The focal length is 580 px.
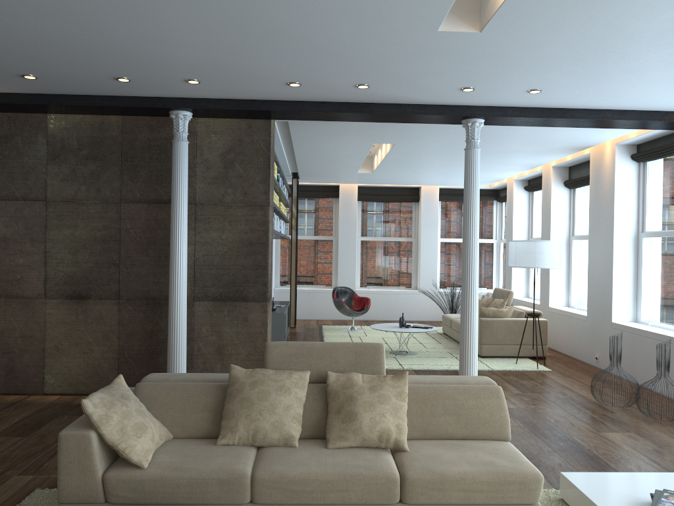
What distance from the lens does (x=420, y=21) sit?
367 cm

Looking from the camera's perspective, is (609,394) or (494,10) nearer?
(494,10)

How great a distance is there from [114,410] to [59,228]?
11.4ft

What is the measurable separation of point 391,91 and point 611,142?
3.98 meters

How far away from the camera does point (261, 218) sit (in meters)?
6.10

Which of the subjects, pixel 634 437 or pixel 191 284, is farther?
pixel 191 284

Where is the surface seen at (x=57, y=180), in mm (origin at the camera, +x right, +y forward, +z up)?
(-2878, 6012, 742)

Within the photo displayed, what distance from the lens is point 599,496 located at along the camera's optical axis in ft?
10.8

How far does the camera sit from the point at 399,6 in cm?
345

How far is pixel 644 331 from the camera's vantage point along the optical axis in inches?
271

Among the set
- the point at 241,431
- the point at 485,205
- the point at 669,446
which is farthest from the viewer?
the point at 485,205

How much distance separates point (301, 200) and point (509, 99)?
8.14m

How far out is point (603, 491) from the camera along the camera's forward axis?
3.37 m

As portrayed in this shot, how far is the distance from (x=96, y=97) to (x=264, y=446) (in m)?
3.89

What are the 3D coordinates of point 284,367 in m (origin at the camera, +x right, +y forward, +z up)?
(-0.34, 3.76, -0.74)

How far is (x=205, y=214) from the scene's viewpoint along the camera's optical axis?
6076 millimetres

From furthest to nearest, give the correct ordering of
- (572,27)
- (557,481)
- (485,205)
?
(485,205), (557,481), (572,27)

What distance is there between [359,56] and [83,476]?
3.28 m

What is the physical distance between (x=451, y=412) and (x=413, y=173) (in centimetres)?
763

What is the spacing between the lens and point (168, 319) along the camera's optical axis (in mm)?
5798

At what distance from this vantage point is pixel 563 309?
9.16 metres

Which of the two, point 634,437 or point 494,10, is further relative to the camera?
point 634,437

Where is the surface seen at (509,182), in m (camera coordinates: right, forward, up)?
(3.47, 11.78, 1.43)
